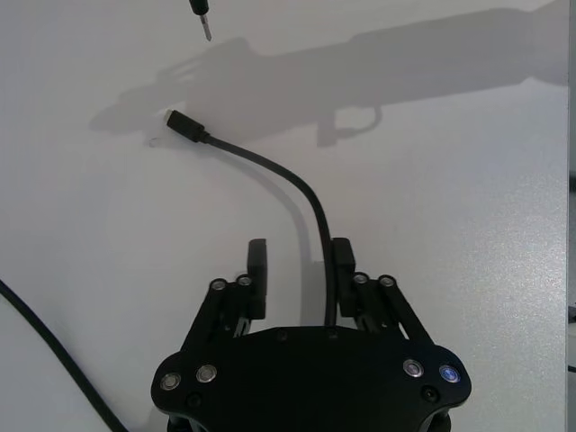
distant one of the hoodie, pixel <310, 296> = hoodie not visible
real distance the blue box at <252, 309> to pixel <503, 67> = blue box not visible
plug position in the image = <182, 124>
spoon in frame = no
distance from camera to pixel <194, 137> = 9.6 inches
